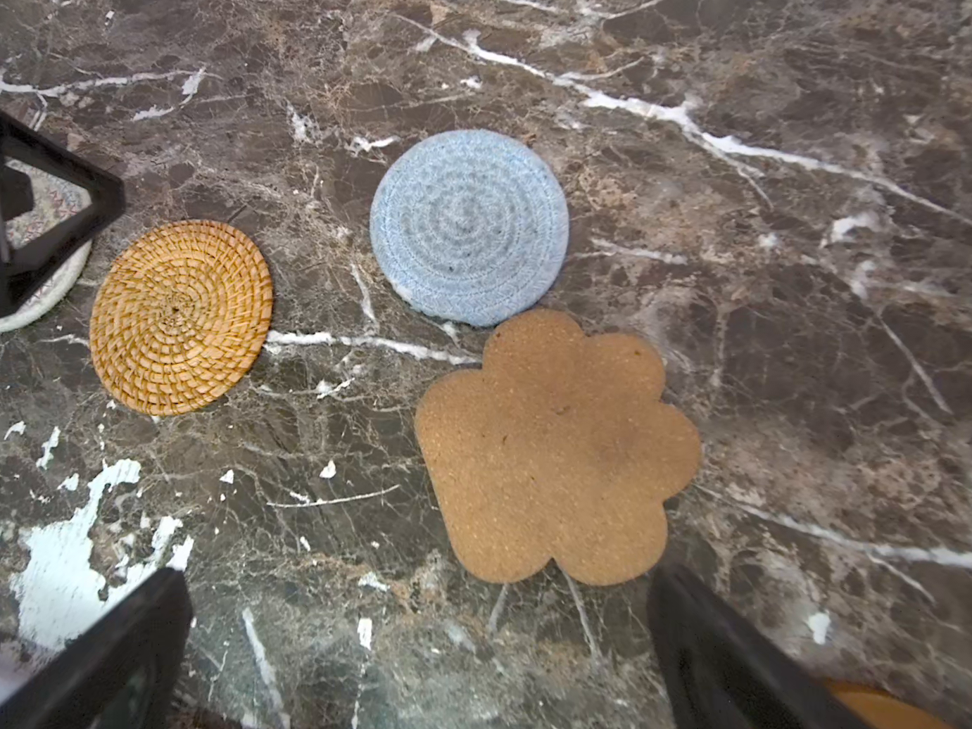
Q: What forward distance along the gripper's axis separates the fingertips from the blue coaster at pixel (469,220)?
A. 4.1 in B. 7.4 in C. 13.6 in D. 24.8 in
A: B
Q: For alignment with the blue coaster at pixel (469,220), how should the TCP move across and up or down in its own frame?
A. right by 1.3 in, up by 0.7 in B. left by 1.3 in, up by 0.7 in
A: A
Q: distance from fingertips to the tan coaster at pixel (558,452)?
A. 5.5 in B. 8.6 in
A: A
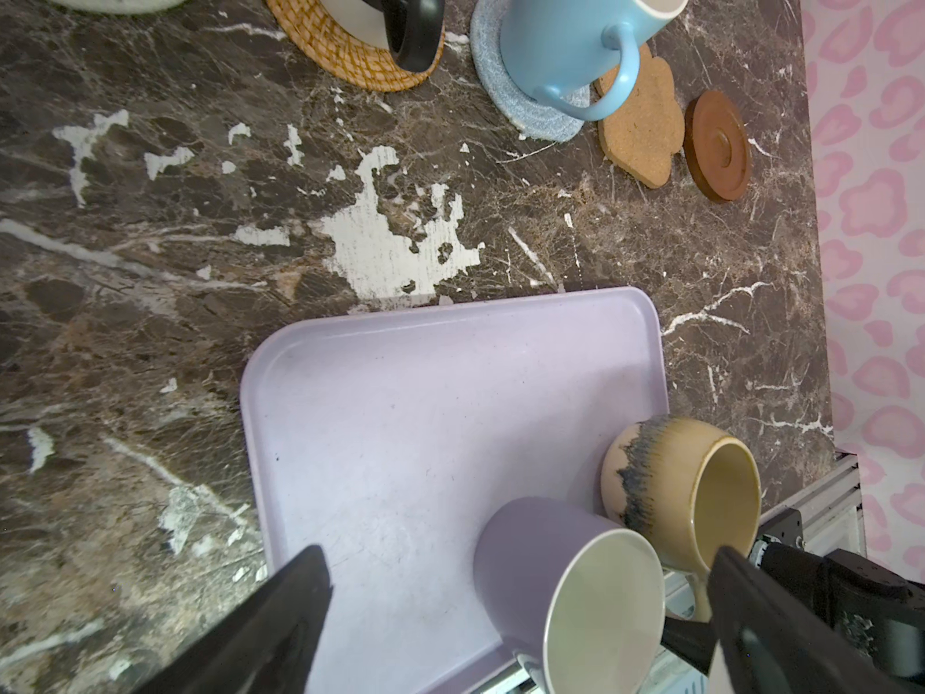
Q: What forward distance along the gripper's axis separates the fingertips from the light blue cup?
A. 16.0 in B. 54.5 in C. 29.6 in D. 8.7 in
A: D
Q: For alignment with the light blue cup, how should the TCP move across and up or down in its own frame?
A. right by 1.2 in, down by 5.4 in B. left by 1.2 in, down by 5.4 in C. left by 1.2 in, up by 5.4 in D. right by 1.2 in, up by 5.4 in
A: D
Q: distance from fingertips to the grey-blue coaster at pixel (543,123)?
A. 11.5 in B. 24.2 in C. 51.2 in
A: A
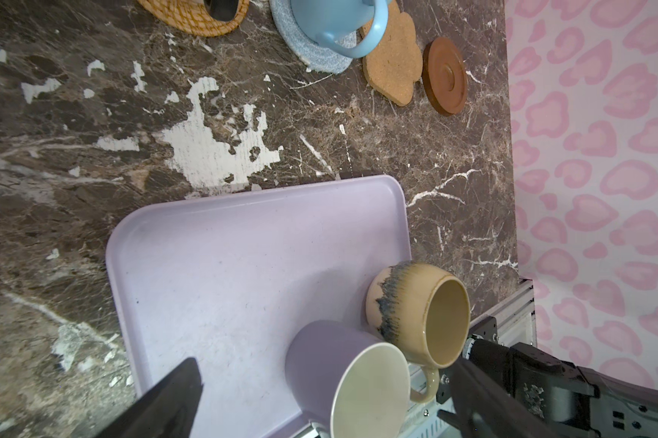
Q: What forward distance along the gripper's axis separates the fingertips from the light blue cup?
A. 8.8 in B. 5.2 in
A: A
Q: For alignment with the light blue cup, how should the TCP move across and up or down in its own frame?
A. right by 0.4 in, down by 5.6 in B. right by 0.4 in, up by 5.6 in
A: B
Q: distance from fingertips to the grey-blue coaster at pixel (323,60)?
A. 2.5 in B. 11.2 in C. 4.1 in D. 6.8 in
A: B
